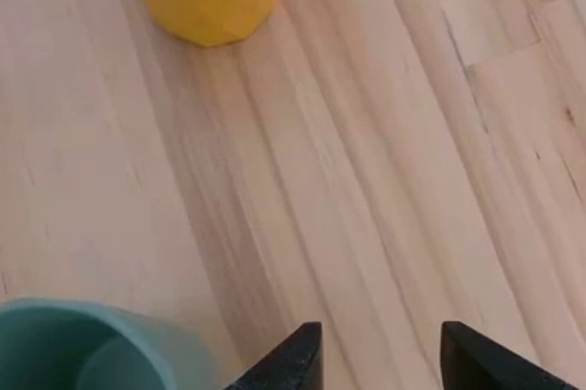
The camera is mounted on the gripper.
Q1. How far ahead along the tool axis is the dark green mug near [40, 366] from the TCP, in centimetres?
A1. 7.5 cm

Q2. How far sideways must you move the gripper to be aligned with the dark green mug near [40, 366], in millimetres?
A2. 132 mm left

